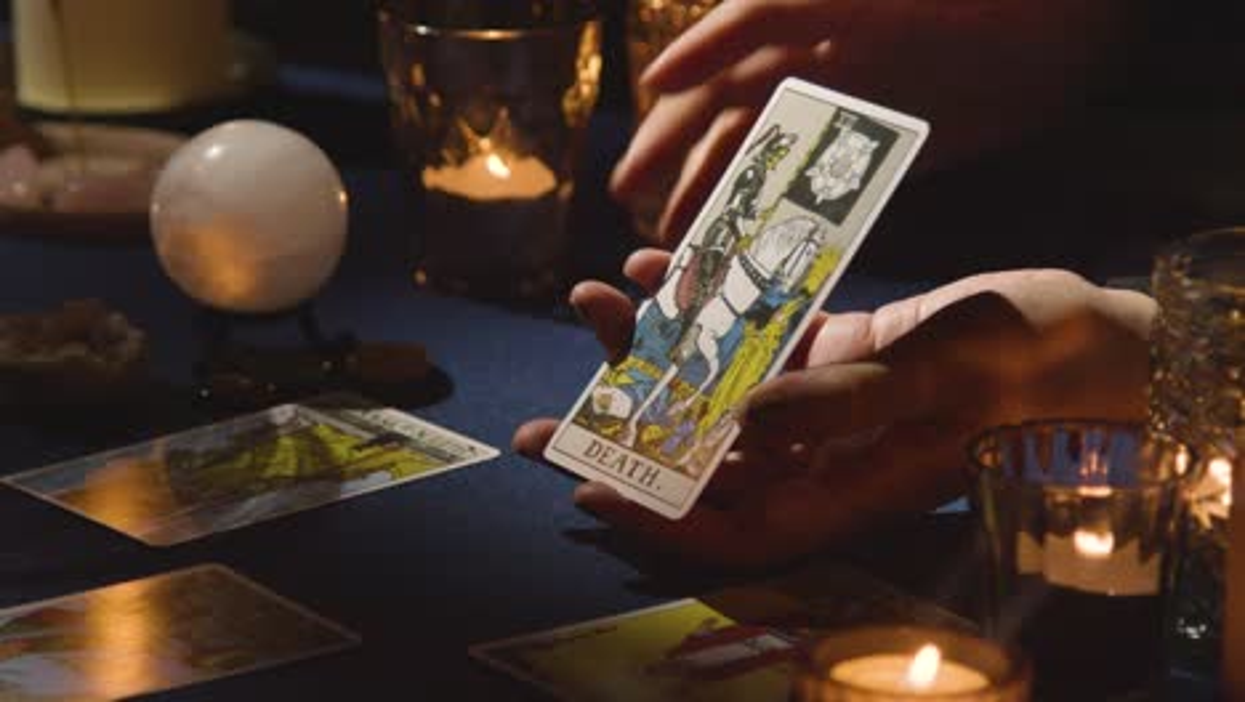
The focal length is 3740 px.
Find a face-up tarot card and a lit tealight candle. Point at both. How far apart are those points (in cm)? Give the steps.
Face-up tarot card: pixel (738, 293), depth ≈ 99.3 cm
Lit tealight candle: pixel (493, 176), depth ≈ 117.5 cm
Offset in the image plane ≈ 8.1 cm
Depth offset = 117.5 - 99.3 = 18.2 cm
Straight-line distance = sqrt(offset in the image plane^2 + depth offset^2) = sqrt(8.1^2 + 18.2^2) = 19.9 cm
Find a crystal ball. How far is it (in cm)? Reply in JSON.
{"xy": [248, 216], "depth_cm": 105.8}
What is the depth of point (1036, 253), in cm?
118.5
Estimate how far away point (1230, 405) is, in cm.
89.5
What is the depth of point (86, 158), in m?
1.284
